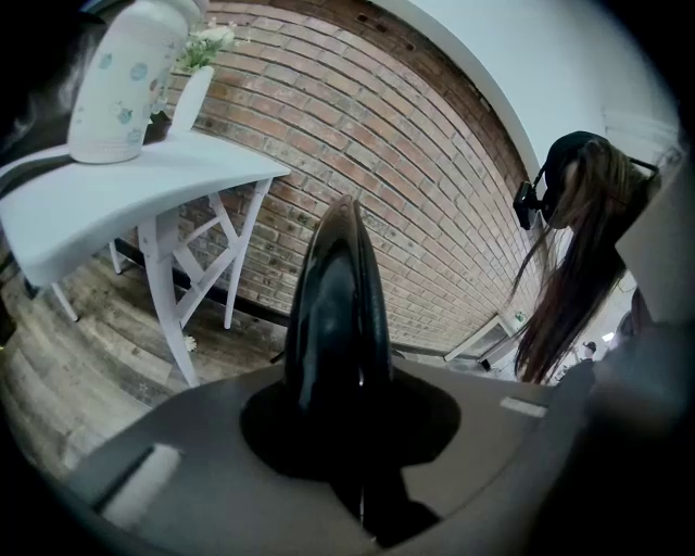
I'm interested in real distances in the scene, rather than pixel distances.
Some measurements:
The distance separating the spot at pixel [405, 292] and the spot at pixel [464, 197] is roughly 556 mm.
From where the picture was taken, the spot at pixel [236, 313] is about 764 mm away.
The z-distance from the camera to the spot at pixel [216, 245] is 585 mm.
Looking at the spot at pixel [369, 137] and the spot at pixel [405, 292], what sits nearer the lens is the spot at pixel [369, 137].
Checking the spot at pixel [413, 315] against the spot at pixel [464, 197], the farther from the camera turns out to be the spot at pixel [413, 315].
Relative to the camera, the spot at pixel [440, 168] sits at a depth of 519 mm.
